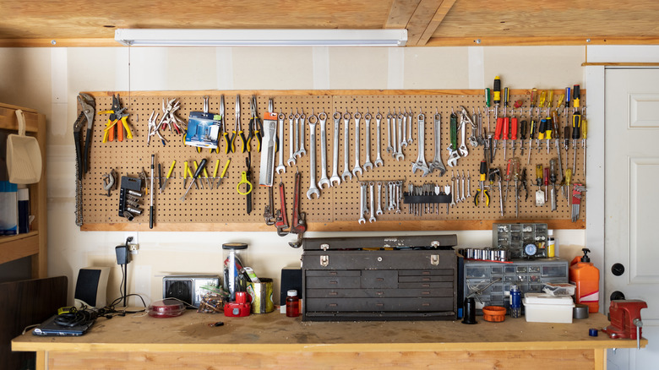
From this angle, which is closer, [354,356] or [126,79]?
[354,356]

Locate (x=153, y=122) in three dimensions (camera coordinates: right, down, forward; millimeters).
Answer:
(-900, -322, 2564)

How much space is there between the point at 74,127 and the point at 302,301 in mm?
1457

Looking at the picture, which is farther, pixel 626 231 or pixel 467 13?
pixel 626 231

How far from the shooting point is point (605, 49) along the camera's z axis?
261cm

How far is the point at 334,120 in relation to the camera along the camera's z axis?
258 centimetres

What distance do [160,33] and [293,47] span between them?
2.13 feet

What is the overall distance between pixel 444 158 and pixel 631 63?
1.09 metres

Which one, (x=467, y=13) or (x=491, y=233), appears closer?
(x=467, y=13)

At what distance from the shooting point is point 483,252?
2400 millimetres

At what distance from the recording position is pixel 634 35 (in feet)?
8.38

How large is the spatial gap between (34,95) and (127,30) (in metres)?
0.66

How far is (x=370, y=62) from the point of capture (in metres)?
2.59

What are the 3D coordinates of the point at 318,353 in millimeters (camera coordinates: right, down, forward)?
(-44, 700, 2084)

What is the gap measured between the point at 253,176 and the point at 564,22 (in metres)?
1.66

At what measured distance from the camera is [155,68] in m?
2.59

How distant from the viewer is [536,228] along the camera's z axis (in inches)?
98.5

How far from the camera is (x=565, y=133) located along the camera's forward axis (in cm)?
256

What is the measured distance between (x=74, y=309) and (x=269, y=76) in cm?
143

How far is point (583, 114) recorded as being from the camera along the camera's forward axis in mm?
2588

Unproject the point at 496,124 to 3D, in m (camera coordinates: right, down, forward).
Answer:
(0.85, -0.31, 2.56)
